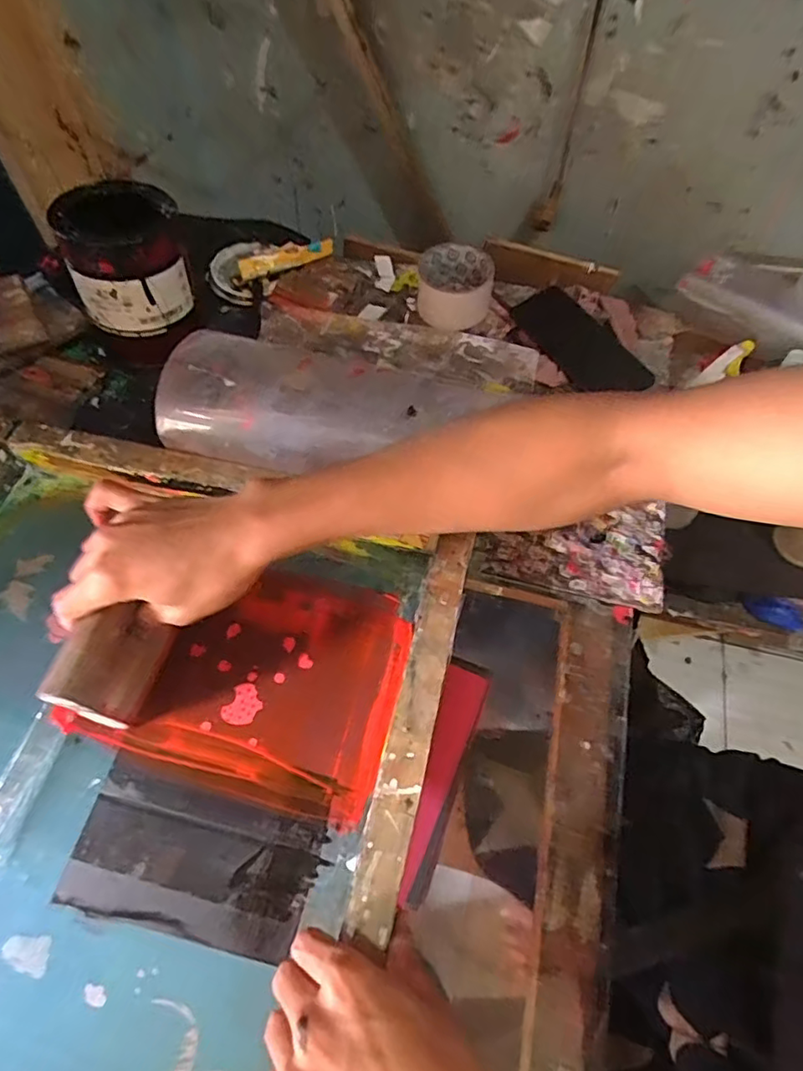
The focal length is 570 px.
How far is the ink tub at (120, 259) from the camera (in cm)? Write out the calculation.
Opposite edges: (122, 180), (122, 337)
Actual size ≈ 15.0 cm
Size in pixels = 337 - 180 = 157 px
Distance from the camera = focal length · actual size / size in pixels = 570 · 15.0 / 157 = 54.5 cm
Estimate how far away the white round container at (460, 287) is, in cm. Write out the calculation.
Opposite edges: (453, 242), (453, 332)
Actual size ≈ 9.8 cm
Size in pixels = 332 - 242 = 90 px
Distance from the camera = focal length · actual size / size in pixels = 570 · 9.8 / 90 = 62.1 cm
